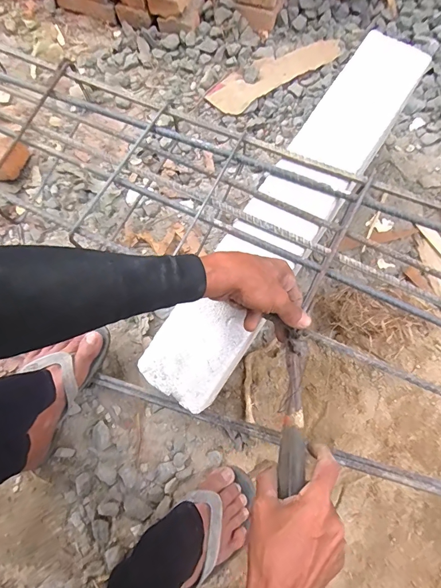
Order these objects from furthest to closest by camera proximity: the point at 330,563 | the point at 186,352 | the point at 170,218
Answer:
the point at 170,218 → the point at 186,352 → the point at 330,563

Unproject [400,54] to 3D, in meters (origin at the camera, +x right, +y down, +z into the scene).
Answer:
(0.240, -0.319, 0.497)

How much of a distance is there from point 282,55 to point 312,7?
0.418 ft

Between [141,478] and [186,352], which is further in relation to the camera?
[141,478]

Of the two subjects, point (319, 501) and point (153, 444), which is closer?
point (319, 501)

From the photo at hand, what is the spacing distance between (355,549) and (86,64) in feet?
3.323

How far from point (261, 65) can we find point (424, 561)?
0.890 m

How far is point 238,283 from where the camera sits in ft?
1.210

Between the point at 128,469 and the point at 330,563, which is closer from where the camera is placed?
the point at 330,563

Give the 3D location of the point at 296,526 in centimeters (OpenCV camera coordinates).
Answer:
(7.0, 21.5, 34.4)

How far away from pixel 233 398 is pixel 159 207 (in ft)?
1.245

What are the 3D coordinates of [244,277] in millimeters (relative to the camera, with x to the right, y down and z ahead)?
(24, -16, 370)

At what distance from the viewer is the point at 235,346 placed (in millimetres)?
450

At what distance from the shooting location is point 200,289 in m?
0.348

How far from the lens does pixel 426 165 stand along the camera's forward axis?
664 mm

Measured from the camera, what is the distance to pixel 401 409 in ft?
1.892

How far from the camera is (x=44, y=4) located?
0.809 metres

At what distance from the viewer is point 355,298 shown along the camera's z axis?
623 mm

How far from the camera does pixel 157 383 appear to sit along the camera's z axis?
447mm

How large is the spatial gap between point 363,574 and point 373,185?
0.531 meters

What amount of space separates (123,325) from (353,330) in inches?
15.25

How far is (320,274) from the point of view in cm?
45.0

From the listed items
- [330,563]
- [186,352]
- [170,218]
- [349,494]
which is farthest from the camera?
[170,218]
